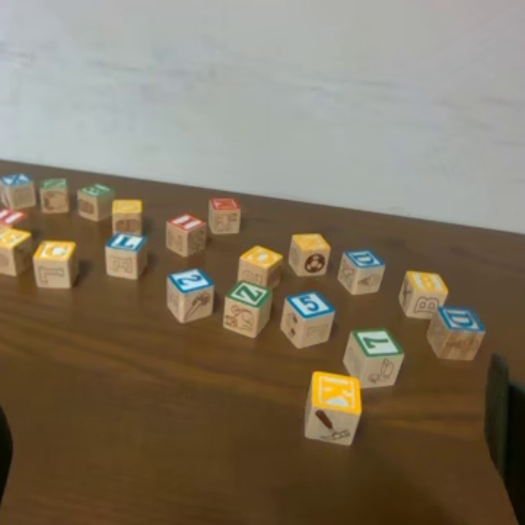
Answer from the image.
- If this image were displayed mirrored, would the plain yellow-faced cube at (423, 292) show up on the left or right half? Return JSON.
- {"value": "left"}
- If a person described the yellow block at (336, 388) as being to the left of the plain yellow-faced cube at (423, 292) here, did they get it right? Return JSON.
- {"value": "yes"}
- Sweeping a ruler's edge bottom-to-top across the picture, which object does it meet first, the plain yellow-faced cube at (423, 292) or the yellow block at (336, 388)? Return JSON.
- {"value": "the yellow block"}
